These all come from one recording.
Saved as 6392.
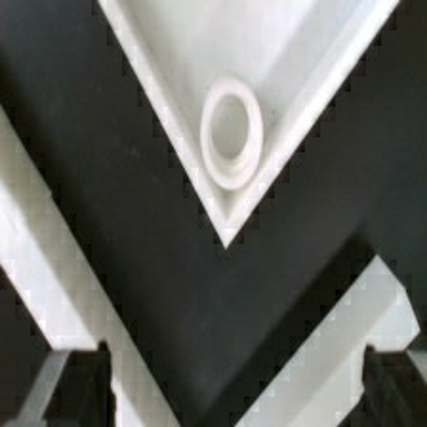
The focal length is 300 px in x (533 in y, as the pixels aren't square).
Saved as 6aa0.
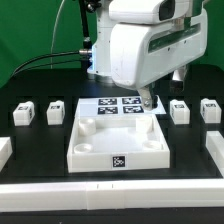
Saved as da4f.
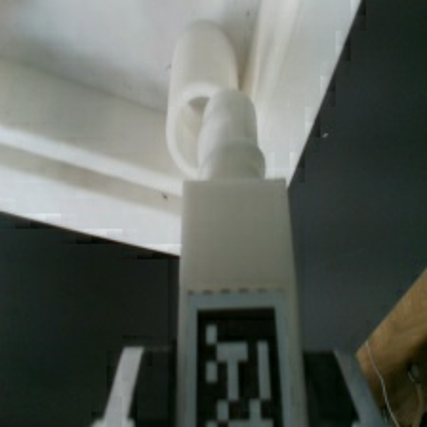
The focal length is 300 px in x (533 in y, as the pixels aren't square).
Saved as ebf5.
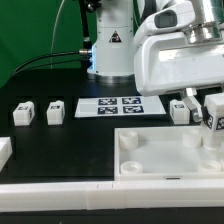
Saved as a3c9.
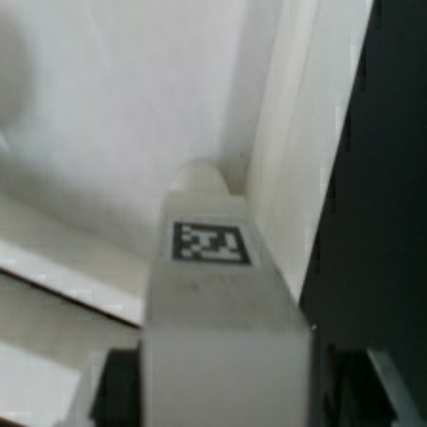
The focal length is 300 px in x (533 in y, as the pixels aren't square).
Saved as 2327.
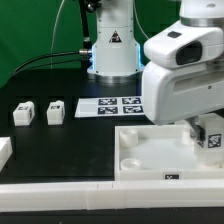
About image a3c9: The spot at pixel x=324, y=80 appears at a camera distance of 11.7 centimetres.
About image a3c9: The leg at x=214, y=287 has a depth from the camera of 7.2 centimetres.
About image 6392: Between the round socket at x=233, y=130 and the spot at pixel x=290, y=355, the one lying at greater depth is the spot at pixel x=290, y=355.
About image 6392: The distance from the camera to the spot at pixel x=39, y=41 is 17.4 centimetres.
